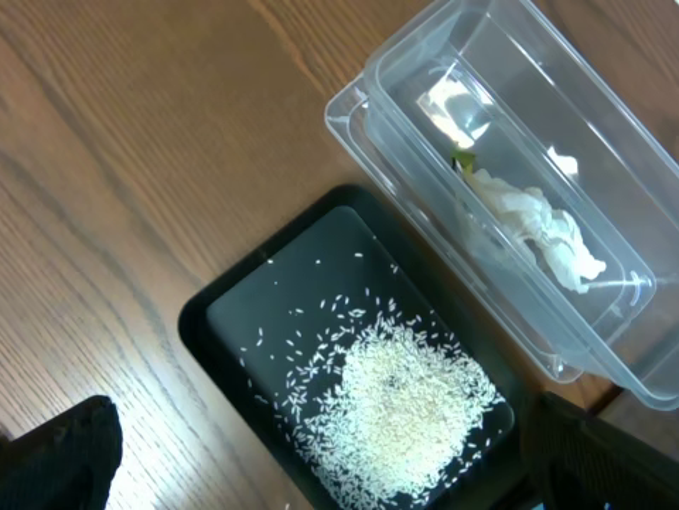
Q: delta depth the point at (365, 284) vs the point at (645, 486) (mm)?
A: 337mm
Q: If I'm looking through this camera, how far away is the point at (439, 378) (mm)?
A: 402mm
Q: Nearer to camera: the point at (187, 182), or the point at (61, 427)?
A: the point at (61, 427)
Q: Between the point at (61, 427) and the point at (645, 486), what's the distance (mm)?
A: 89mm
